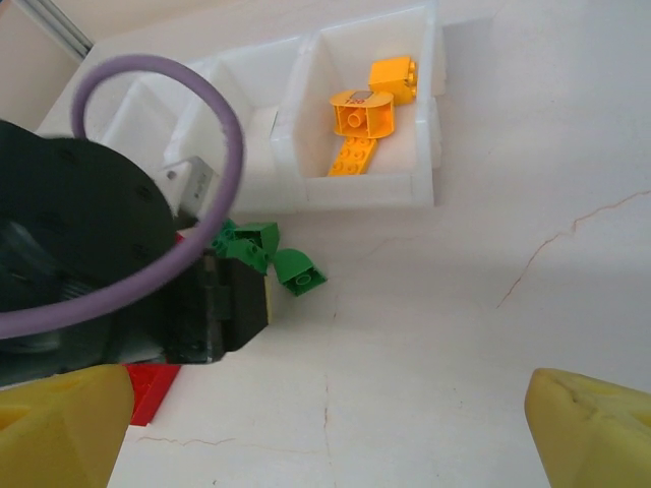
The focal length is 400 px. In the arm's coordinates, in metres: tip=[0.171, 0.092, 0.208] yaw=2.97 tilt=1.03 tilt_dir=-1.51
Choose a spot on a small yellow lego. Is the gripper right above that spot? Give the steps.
Small yellow lego: pixel (362, 112)
Where the gripper would land: (439, 442)
Offset right in the picture: about -0.028 m
Offset up in the picture: about 0.271 m
Picture right, in the arm's axes = (cos(yaw), sin(yaw)) = (cos(2.97), sin(2.97)) = (-0.985, 0.171)
Picture up, in the arm's axes = (-sin(yaw), cos(yaw)) = (-0.171, -0.985)
Move = offset right * picture right + offset up * picture up = -0.028 * (-0.985, 0.171) + 0.271 * (-0.171, -0.985) = (-0.019, -0.272) m
New position = tip + move = (0.171, 0.092) + (-0.019, -0.272) = (0.152, -0.180) m
Length of the move = sqrt((-0.019)^2 + (-0.272)^2) = 0.273 m
Lined up (within 0.02 m)? 0.273 >= 0.02, so no
